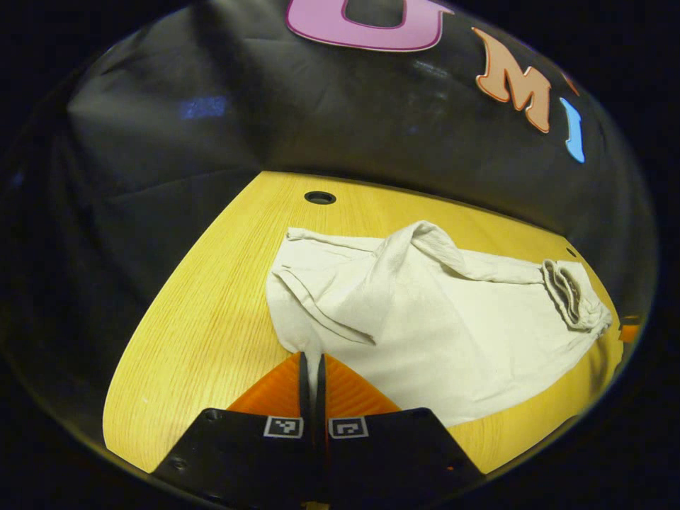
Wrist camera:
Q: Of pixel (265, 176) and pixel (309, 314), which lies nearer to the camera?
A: pixel (309, 314)
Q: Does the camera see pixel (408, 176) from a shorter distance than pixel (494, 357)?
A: No
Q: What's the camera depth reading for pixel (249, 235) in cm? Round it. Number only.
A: 25
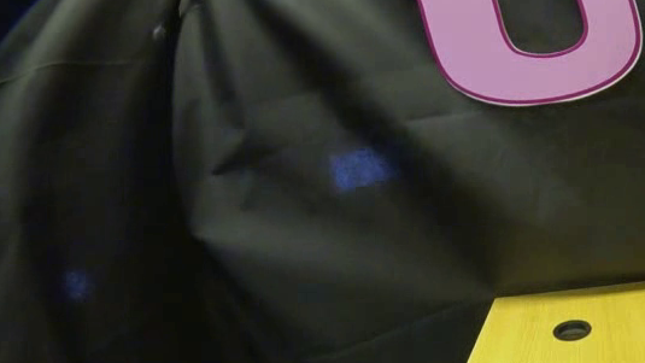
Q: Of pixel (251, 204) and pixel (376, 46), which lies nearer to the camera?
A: pixel (376, 46)
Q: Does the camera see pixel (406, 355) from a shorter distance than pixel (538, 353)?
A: No
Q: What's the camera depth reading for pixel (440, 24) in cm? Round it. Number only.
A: 46
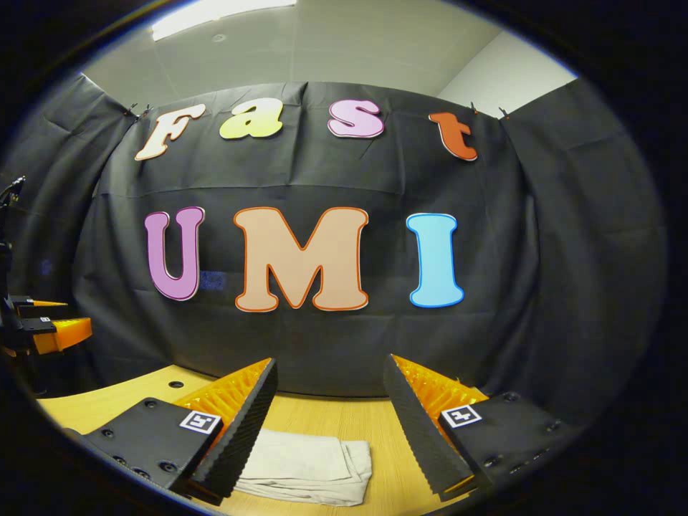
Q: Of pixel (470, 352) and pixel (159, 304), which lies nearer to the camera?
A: pixel (159, 304)
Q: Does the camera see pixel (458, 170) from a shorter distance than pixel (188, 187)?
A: No
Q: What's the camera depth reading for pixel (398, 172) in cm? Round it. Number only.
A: 55
